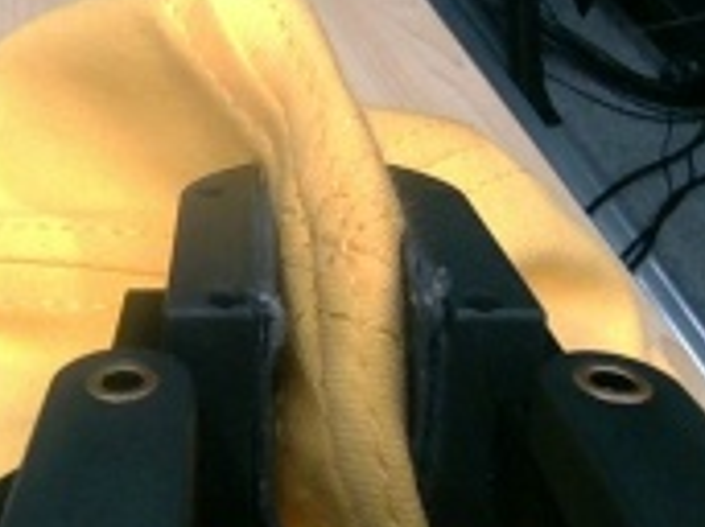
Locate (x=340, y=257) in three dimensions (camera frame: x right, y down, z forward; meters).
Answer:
(-0.002, -0.001, 0.089)

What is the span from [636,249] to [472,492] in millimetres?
1411

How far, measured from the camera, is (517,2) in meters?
1.506

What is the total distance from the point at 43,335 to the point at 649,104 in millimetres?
1644

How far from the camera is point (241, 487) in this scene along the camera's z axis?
8.1cm

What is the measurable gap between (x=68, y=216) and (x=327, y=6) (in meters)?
0.462

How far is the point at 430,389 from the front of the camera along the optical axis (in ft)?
0.273

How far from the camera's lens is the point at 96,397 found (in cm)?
6.8

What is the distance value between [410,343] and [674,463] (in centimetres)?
2.7

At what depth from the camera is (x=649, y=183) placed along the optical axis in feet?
5.011

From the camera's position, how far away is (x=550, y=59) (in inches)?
64.15

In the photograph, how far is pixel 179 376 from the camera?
71mm

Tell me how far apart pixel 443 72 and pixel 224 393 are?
0.504 metres

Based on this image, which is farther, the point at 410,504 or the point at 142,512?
the point at 410,504

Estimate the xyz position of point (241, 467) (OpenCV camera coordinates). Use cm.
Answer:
(-1.0, 1.8, 8.0)

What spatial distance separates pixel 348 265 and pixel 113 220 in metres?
0.054

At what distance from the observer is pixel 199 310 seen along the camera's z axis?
0.252 ft

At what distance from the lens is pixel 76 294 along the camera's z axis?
0.124 m

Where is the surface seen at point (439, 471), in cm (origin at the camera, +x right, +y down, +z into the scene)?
(0.7, 1.9, 8.4)
